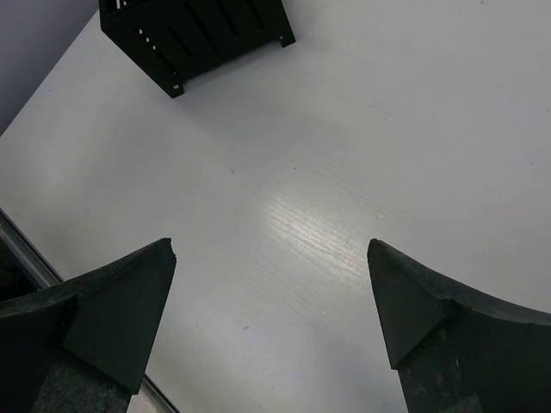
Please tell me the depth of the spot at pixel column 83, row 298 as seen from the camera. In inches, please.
3.3
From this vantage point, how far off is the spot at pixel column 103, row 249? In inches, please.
17.0
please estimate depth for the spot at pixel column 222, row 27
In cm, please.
39.0
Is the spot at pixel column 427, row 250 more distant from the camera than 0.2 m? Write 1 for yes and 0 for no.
1
